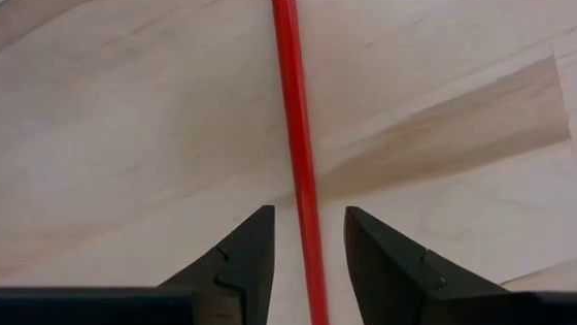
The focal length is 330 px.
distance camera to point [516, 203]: 127 millimetres
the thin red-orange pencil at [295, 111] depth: 116 millimetres
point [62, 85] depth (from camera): 117 millimetres
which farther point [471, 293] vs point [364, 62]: Point [364, 62]
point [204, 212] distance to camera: 131 millimetres
